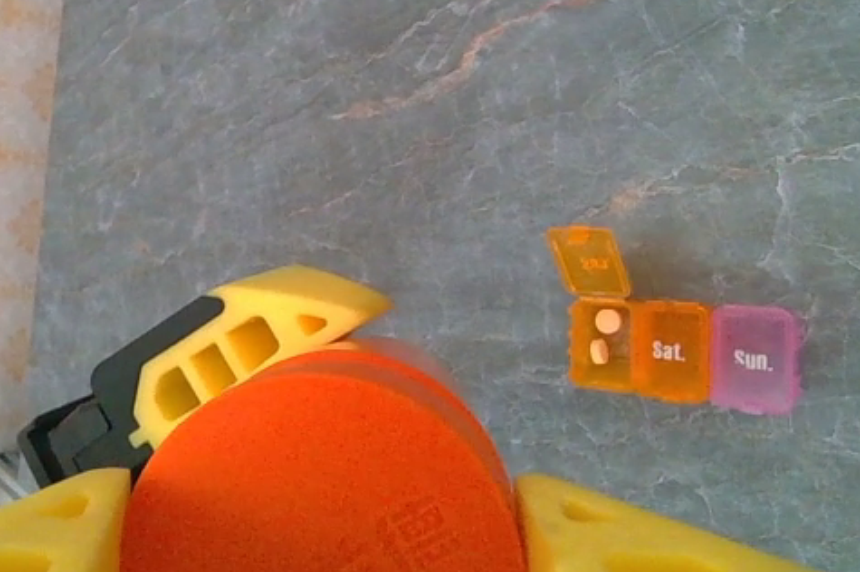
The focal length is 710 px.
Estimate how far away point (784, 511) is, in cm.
27.8
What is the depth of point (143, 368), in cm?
16.5
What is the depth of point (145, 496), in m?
0.08
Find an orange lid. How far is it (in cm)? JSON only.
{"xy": [319, 536], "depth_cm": 7.7}
